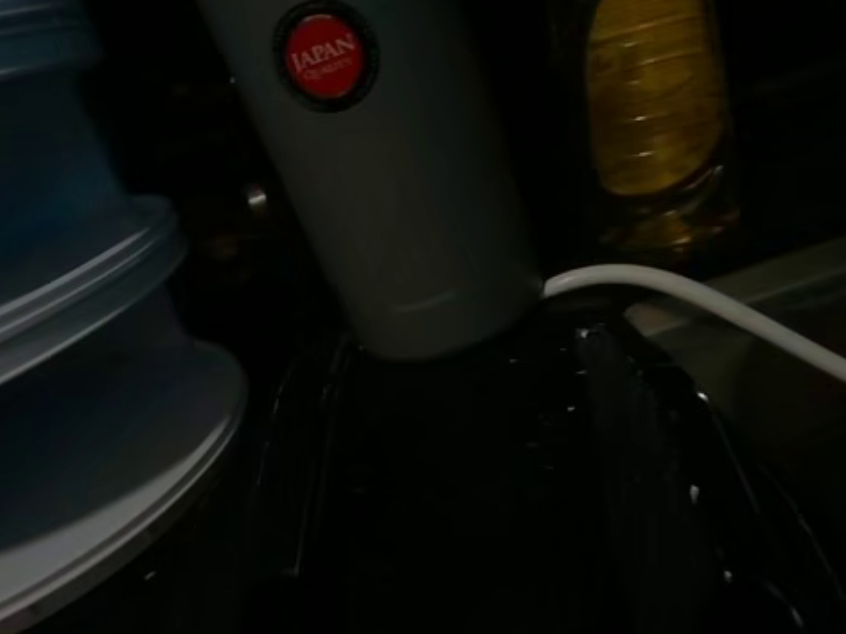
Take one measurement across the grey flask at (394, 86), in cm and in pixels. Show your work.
Actual span ≈ 10.9 cm
Edge pixels: (267, 147), (473, 50)
Span in pixels = √((473 − 267)² + (147 − 50)²) = 228 px
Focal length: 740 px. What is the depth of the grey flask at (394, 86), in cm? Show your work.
Depth = focal length × actual span ÷ span in pixels = 740 × 10.9 ÷ 228 = 35.4 cm
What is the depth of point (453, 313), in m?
0.367
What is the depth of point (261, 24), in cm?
31.9
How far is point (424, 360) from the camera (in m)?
0.378
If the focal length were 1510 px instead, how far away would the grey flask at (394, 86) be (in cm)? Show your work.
Depth = focal length × actual span ÷ span in pixels = 1510 × 10.9 ÷ 228 = 72.2 cm
